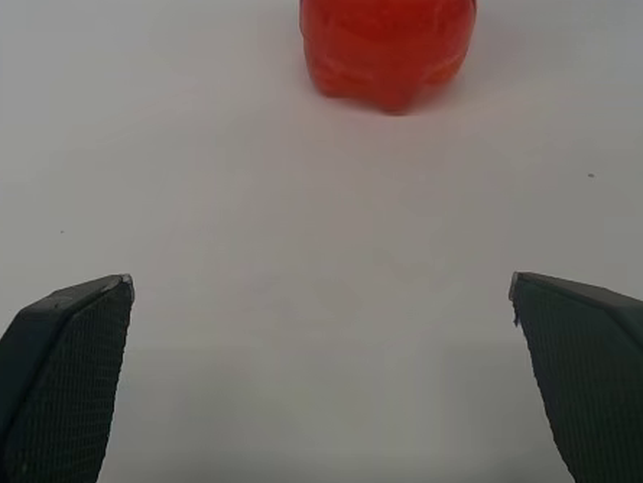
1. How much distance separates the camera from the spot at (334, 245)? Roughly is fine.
0.16 m.
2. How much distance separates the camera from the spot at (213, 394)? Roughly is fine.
0.12 m.
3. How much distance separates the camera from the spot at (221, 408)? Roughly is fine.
0.12 m.
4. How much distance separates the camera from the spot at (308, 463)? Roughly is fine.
0.11 m.
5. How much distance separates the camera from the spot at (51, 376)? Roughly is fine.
0.07 m.
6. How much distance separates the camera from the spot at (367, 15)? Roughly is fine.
0.18 m.
